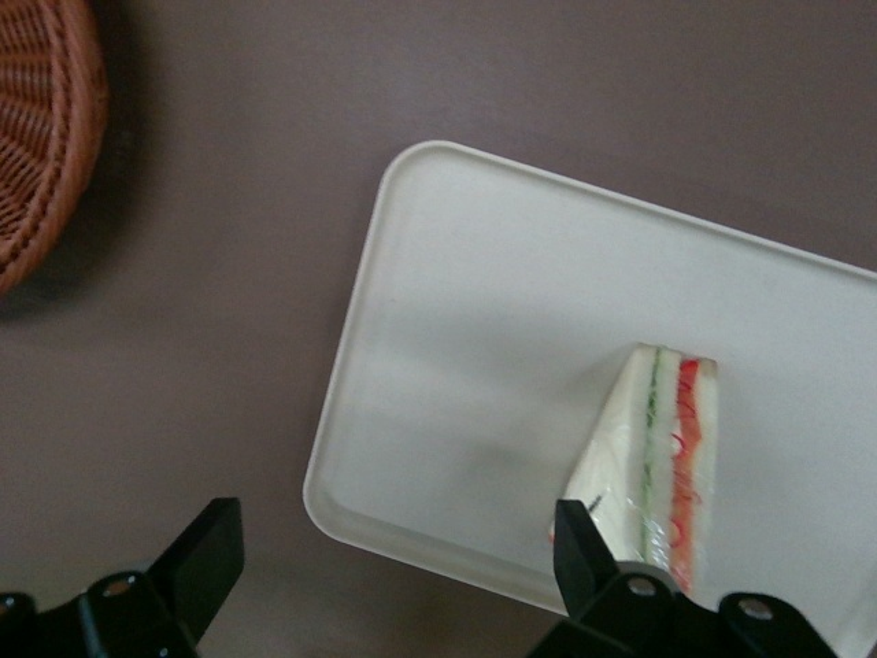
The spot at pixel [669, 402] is 48 millimeters above the work surface.
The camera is 317 millimeters above the work surface.
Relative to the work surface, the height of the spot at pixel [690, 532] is 101 millimeters.
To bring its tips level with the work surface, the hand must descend 172 millimeters.
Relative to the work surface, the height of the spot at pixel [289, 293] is 0 millimeters.
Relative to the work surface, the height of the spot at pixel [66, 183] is 52 millimeters.
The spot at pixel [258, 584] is 0 millimeters above the work surface.
